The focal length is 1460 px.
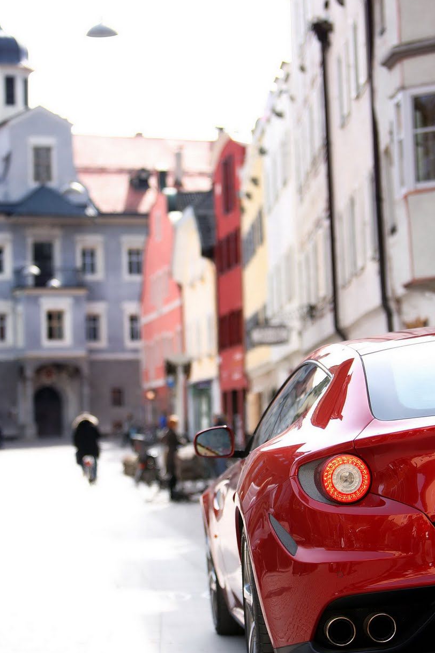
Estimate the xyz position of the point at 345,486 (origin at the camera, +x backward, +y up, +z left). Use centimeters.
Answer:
(-546, -60, -48)

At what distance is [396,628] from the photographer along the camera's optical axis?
5.37m

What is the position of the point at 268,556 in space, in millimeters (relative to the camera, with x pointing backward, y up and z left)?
(-5769, -905, -202)

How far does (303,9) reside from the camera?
36.0 metres

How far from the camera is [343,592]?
5.38 m

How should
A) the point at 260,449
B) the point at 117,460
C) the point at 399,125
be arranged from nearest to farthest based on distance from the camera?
the point at 260,449, the point at 399,125, the point at 117,460

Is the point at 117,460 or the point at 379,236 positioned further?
the point at 117,460

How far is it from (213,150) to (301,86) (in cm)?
2415

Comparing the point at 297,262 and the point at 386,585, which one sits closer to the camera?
the point at 386,585

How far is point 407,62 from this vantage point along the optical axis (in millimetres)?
19481

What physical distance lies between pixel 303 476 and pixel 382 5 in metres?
19.3

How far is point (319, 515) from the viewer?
5.46 metres

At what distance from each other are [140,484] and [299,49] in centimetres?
1179

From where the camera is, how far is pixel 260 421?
776 centimetres

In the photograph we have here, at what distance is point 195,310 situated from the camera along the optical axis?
213ft

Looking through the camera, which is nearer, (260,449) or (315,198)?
(260,449)

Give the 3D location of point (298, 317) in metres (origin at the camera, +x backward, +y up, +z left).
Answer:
(-34.88, 0.21, -1.94)

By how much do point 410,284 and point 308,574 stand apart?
1447cm

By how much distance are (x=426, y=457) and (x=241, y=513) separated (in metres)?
1.32

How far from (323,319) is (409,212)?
41.8ft

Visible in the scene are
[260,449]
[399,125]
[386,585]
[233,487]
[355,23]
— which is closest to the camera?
[386,585]

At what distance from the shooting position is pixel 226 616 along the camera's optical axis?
9.01 meters

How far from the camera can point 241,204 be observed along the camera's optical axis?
172 feet
